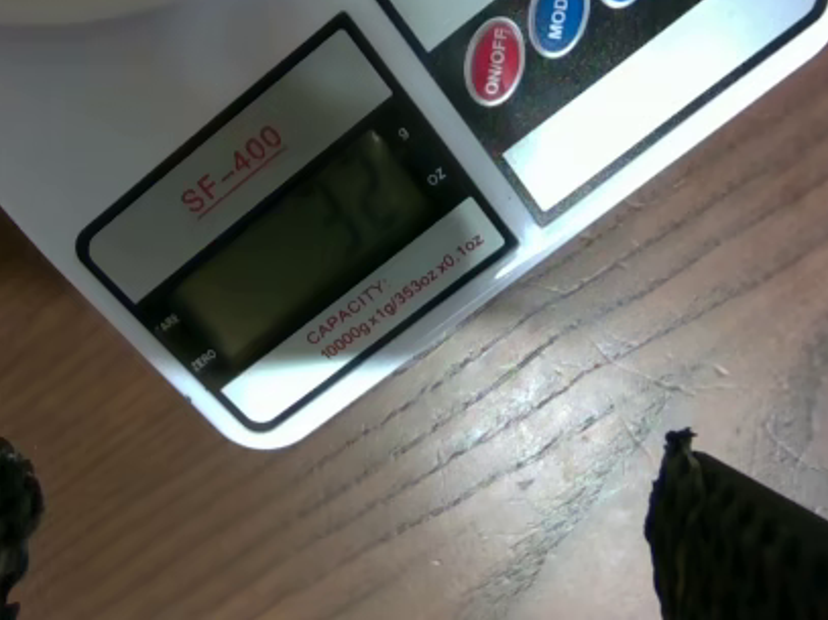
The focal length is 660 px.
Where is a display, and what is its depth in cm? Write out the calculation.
Location: (357, 210)
Endpoints: (201, 330), (405, 172)
Apparent size = √((405 - 201)² + (330 - 172)²) = 258 px
Real size ≈ 5.1 cm
Distance = focal length × real size / apparent size = 660 × 5.1 / 258 = 13.0 cm
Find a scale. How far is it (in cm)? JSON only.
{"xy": [289, 155], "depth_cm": 12.4}
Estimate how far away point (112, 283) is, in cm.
12.9
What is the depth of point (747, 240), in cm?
14.7
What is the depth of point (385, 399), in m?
0.156
